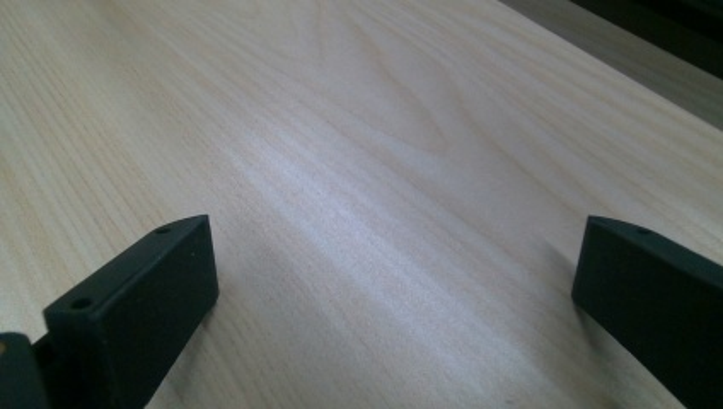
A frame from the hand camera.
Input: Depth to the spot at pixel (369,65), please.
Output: Its depth is about 17.0 centimetres.
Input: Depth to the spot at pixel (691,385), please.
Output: Its depth is about 6.6 centimetres.
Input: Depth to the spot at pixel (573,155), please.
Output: Its depth is about 14.8 centimetres.
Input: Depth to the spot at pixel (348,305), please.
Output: Its depth is about 11.8 centimetres.
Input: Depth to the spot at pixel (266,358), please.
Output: Its depth is about 11.0 centimetres.
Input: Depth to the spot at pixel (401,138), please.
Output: Its depth is about 15.1 centimetres.
